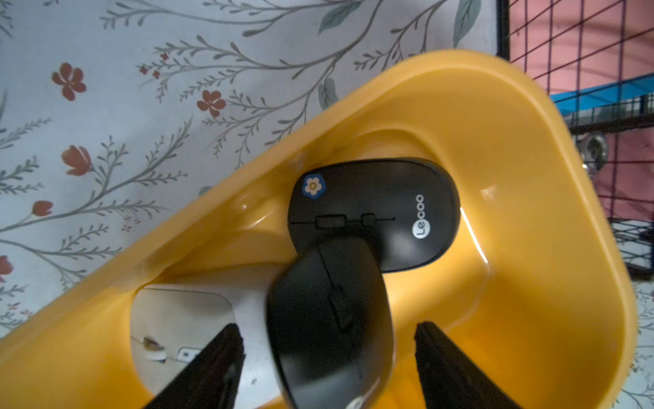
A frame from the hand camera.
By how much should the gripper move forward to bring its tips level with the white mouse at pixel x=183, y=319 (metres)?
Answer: Around 0.008 m
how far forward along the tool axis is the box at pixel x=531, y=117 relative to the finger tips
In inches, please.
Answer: Around 1.0 in
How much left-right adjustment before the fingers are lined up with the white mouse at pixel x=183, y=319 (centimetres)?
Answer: Left: 6.4 cm
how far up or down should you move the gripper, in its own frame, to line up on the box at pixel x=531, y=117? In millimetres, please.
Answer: Up: 77 mm
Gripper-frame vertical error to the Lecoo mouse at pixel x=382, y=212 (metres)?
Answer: Up: 0.035 m
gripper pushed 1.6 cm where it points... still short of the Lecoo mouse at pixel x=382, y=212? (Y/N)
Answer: Y
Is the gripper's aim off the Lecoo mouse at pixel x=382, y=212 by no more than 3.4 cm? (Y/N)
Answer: N
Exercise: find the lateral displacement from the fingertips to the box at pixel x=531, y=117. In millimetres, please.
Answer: Right: 74 mm
